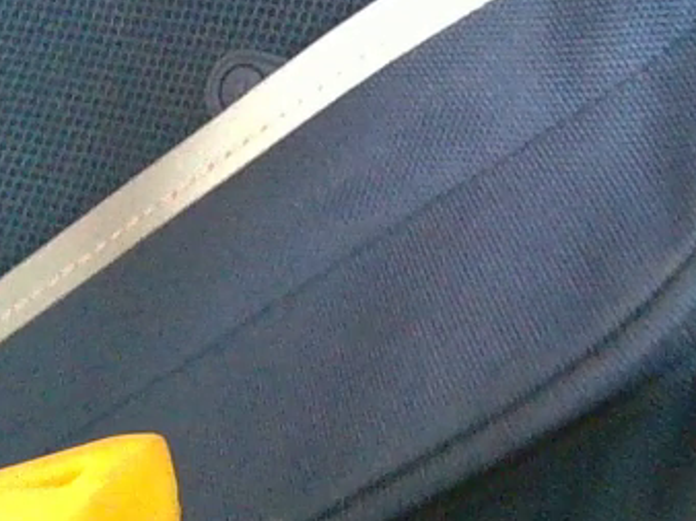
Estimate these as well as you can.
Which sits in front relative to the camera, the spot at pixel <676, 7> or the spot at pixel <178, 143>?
the spot at pixel <676, 7>
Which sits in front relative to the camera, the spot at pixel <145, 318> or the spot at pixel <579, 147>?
the spot at pixel <579, 147>
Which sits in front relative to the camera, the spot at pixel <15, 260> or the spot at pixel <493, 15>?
the spot at pixel <493, 15>
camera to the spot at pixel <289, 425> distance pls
121 mm
